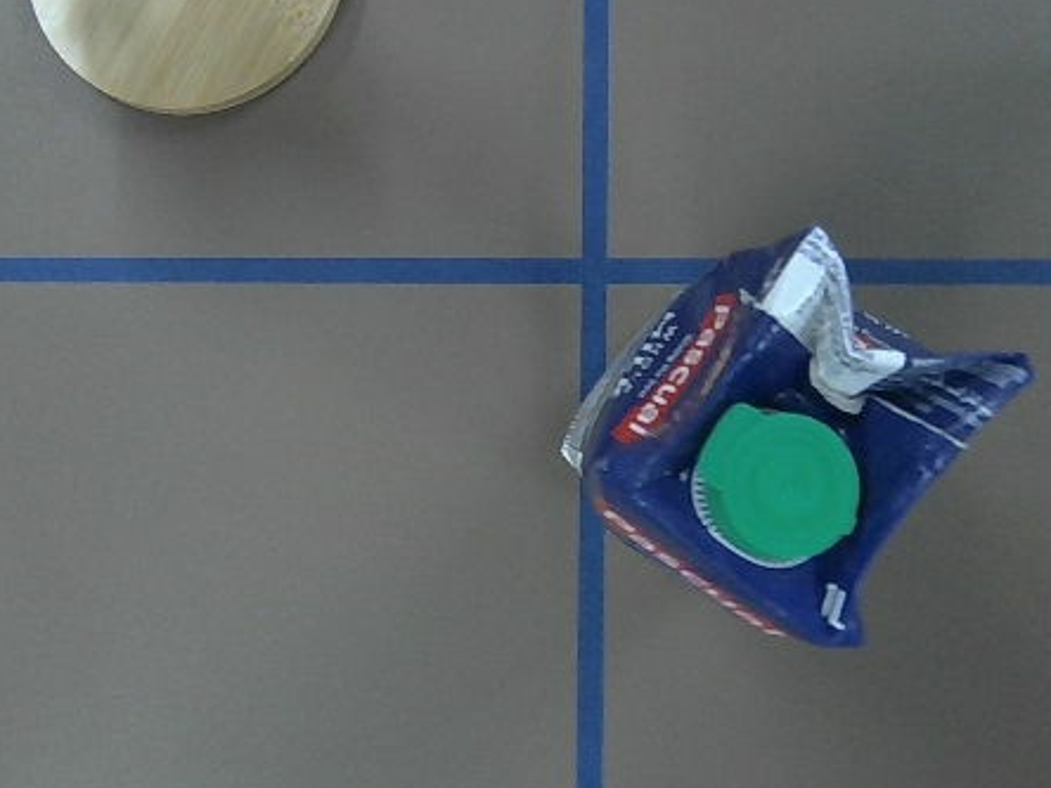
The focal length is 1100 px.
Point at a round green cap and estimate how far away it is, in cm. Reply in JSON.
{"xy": [772, 474], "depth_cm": 22.7}
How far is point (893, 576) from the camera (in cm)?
41.6
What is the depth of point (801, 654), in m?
0.415
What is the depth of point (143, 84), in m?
0.427
